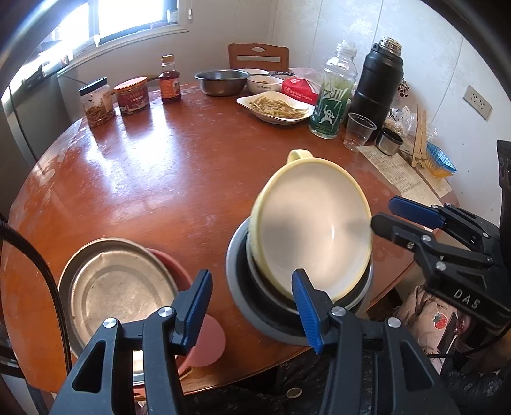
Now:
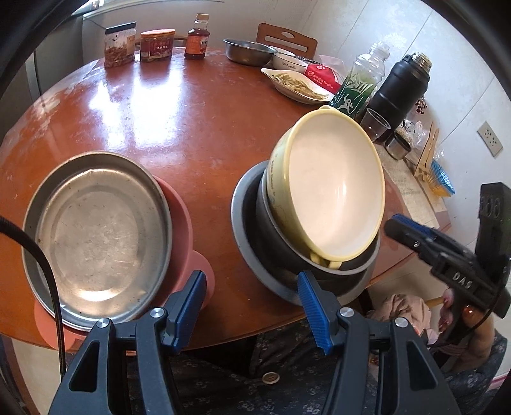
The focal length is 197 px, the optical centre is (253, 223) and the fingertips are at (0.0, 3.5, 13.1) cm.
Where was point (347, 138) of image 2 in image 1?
[324, 176]
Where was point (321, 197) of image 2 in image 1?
[308, 238]
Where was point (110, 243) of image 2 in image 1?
[134, 314]
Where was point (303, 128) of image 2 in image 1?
[276, 184]
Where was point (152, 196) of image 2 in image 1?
[158, 269]
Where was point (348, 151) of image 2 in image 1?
[327, 187]
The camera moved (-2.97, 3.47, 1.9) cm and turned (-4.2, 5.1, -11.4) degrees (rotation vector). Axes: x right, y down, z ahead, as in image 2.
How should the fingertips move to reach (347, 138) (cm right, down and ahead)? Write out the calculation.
Match in image 1: (324, 176)
Lens distortion: too large to triangulate
Depth by eye ≈ 14.1 cm
Right of the camera ≈ 7.9 cm
Down from the camera ≈ -7.1 cm
Offset = (right, down, depth) - fingertips = (7.9, -7.1, 14.1) - (0.0, 3.5, 13.1) = (7.9, -10.6, 1.0) cm
Between the fingers? no
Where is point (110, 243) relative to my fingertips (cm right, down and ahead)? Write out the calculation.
Match in image 1: (134, 314)
Lens distortion: too large to triangulate
Depth by eye ≈ 12.4 cm
Right of the camera ≈ -11.3 cm
Down from the camera ≈ 1.6 cm
Offset = (right, down, depth) - fingertips = (-11.3, 1.6, 12.4) - (0.0, 3.5, 13.1) = (-11.3, -1.9, -0.7) cm
Between the fingers? no
